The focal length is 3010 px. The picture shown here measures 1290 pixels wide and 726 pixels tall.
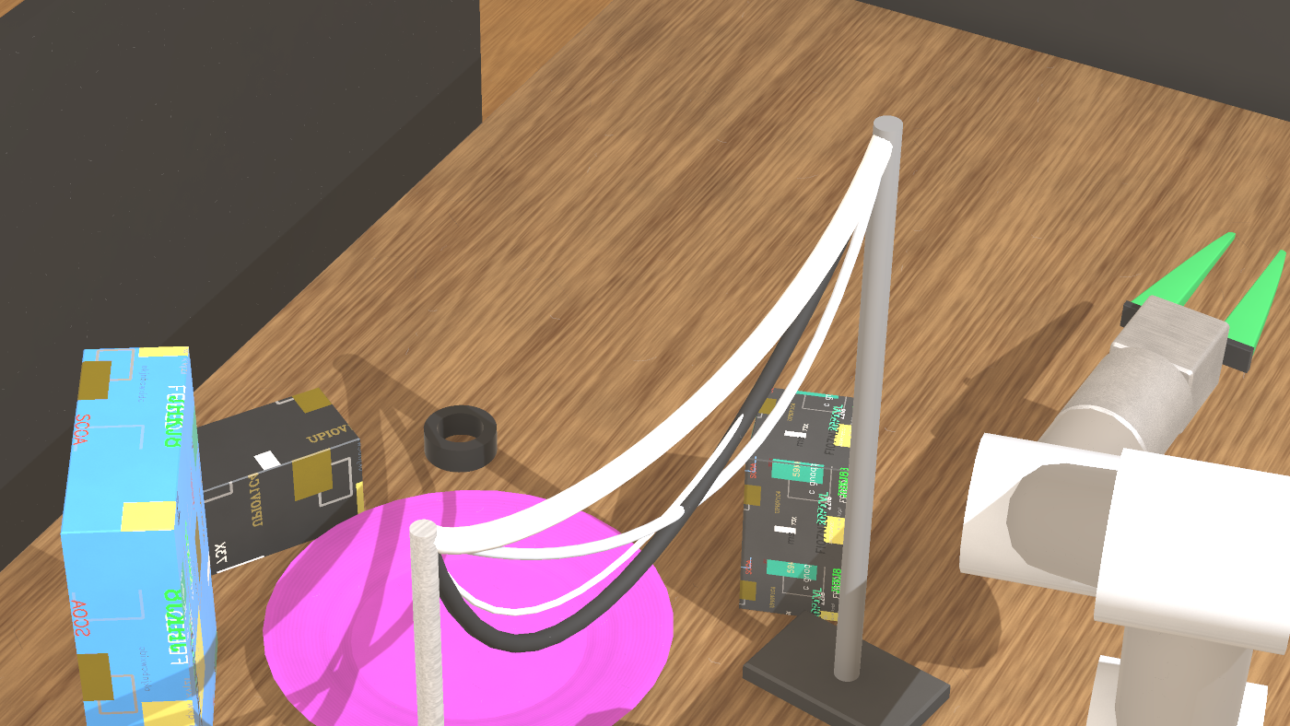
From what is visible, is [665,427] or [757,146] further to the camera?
[757,146]

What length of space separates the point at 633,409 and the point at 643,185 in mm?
280

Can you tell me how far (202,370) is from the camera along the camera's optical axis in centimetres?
254.2

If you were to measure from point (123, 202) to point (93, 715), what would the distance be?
71.7 centimetres

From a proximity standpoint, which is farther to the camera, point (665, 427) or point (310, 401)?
point (310, 401)

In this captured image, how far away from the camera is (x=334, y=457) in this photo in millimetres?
1966

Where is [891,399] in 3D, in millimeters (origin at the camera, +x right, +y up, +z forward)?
(174, -26, 2127)

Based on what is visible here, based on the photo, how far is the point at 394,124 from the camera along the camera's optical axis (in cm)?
271.8

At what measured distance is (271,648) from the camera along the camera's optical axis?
1.890 m

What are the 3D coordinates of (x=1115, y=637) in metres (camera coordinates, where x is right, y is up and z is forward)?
(0.303, -0.176, 1.934)

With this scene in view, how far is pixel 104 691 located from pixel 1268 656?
737 millimetres

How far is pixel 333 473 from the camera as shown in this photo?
1.973 m

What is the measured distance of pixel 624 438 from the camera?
208.8cm

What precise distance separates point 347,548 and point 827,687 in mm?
334

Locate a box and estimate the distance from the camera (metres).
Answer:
(797, 507), 1.889 metres

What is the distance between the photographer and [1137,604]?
142.6 centimetres

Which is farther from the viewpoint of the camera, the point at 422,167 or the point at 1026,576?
the point at 422,167

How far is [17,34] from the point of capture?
7.091ft
